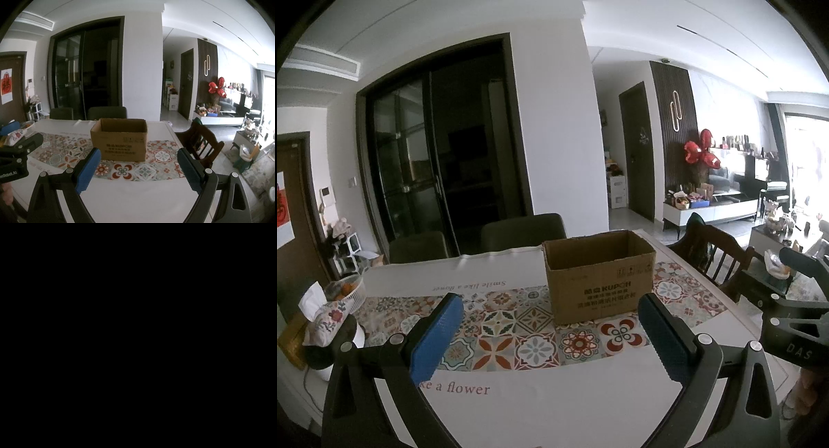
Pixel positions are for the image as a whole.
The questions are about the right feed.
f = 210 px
How far from the camera would you say the surface at 501,277 is? 0.68 metres.
Work out how far the white dining table at 518,406 is from the surface at 425,196. 1.78 metres.
Determine whether the surface at 425,196 or the white dining table at 518,406 is closer to the camera. The white dining table at 518,406.
Depth order question: does the surface at 460,337 come after the surface at 649,66 going away from the camera? No.
